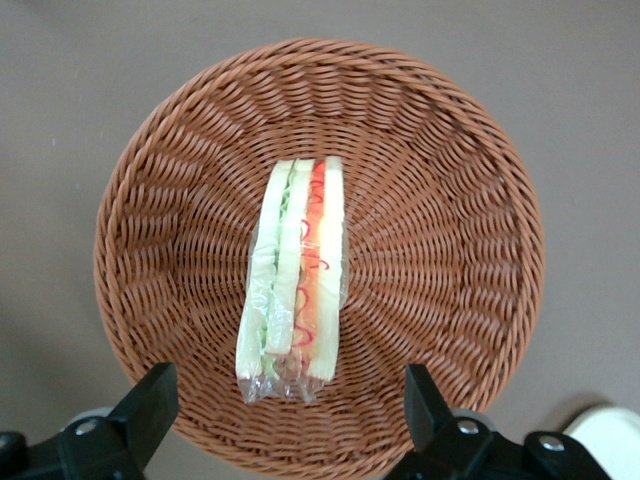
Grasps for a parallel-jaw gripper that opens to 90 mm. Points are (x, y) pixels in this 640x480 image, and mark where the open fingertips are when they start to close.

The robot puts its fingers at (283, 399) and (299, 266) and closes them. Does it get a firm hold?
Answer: No

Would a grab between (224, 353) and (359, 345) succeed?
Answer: Yes

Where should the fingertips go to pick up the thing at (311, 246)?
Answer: [[214, 309], [370, 311]]

